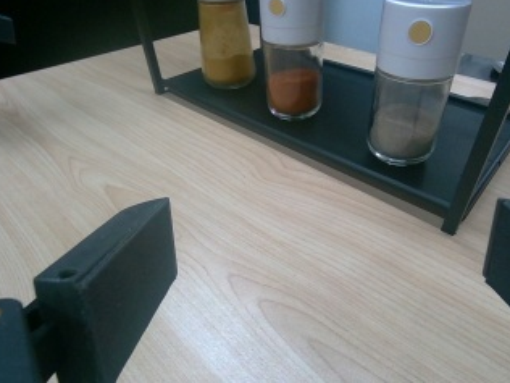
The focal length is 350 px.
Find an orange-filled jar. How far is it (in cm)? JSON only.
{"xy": [228, 67], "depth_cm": 45.4}
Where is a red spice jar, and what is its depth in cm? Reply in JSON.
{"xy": [292, 12], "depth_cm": 31.7}
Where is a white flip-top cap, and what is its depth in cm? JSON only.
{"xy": [423, 26], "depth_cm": 24.1}
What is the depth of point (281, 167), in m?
0.357
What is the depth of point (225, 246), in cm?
27.2
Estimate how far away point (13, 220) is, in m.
0.297
